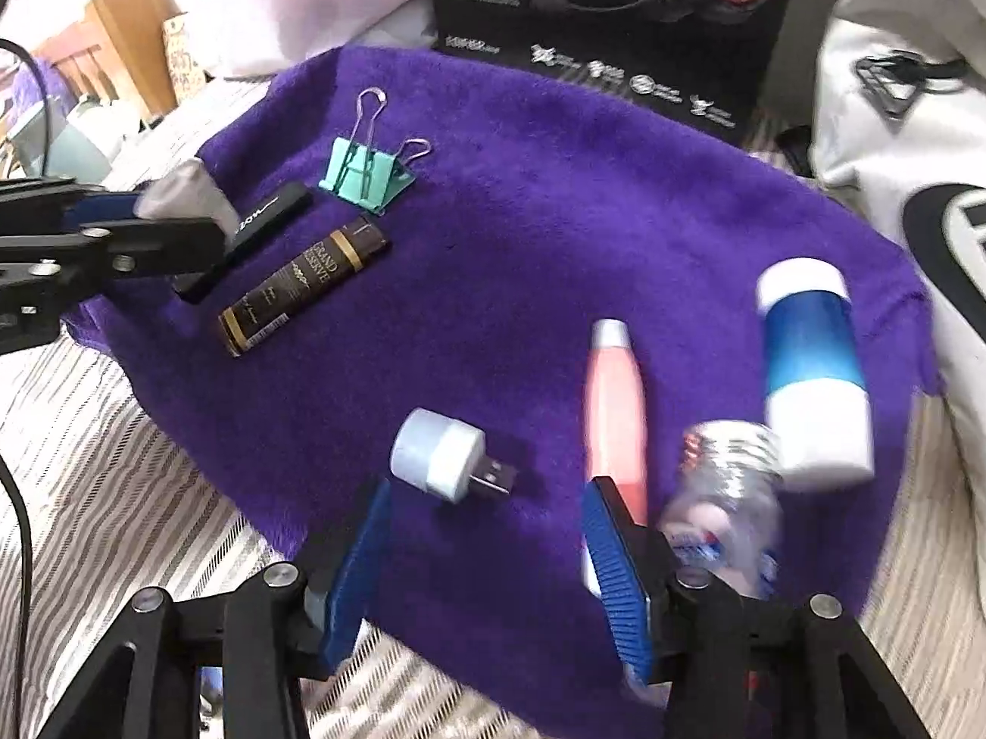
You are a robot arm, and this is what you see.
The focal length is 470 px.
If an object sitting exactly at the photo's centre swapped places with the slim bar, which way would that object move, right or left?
left
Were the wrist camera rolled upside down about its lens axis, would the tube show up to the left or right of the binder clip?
left
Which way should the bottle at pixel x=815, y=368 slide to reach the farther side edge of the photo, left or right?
left
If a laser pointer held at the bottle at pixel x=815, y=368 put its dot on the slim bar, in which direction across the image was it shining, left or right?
left
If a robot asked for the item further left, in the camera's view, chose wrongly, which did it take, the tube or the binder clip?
the tube
